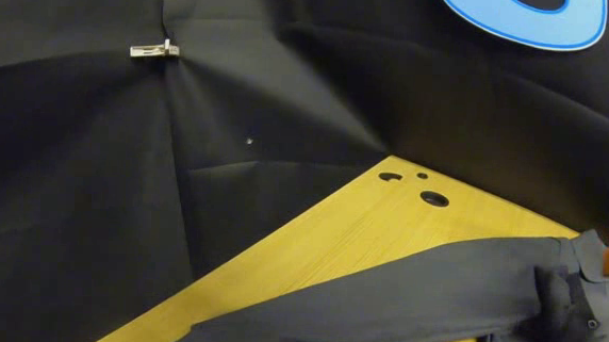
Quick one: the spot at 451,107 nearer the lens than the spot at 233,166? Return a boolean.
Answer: true
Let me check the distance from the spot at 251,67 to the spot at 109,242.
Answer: The Euclidean distance from the spot at 251,67 to the spot at 109,242 measures 481 millimetres.
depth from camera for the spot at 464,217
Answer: From the lens, the spot at 464,217 is about 531 millimetres away.
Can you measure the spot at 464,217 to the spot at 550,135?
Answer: The spot at 464,217 and the spot at 550,135 are 233 millimetres apart.
